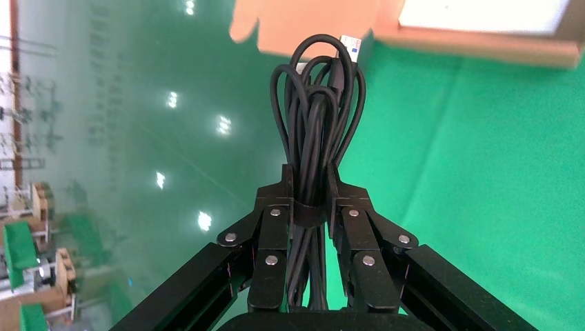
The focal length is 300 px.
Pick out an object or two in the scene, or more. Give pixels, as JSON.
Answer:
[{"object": "floppy data cable", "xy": [316, 103]}]

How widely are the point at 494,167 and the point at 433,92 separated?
0.10 metres

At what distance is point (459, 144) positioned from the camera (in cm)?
32.4

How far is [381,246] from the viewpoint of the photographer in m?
0.11

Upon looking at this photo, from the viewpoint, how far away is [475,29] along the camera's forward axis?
0.982 ft

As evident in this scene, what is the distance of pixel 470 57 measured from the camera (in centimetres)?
31.2

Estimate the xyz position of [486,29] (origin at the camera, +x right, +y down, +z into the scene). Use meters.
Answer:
(0.191, -0.138, 0.294)

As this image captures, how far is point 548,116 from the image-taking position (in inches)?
10.80

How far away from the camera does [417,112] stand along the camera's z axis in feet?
1.15

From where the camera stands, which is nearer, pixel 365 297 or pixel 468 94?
pixel 365 297

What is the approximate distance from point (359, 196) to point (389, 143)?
0.26 m

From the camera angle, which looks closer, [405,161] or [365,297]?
[365,297]

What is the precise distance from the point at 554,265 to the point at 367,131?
23.4 cm

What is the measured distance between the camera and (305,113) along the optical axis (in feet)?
0.49

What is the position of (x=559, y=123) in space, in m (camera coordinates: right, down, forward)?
(0.241, -0.042, 0.269)

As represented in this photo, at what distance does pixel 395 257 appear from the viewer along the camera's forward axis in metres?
0.11

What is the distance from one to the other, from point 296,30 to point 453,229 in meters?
0.36

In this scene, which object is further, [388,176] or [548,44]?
[388,176]
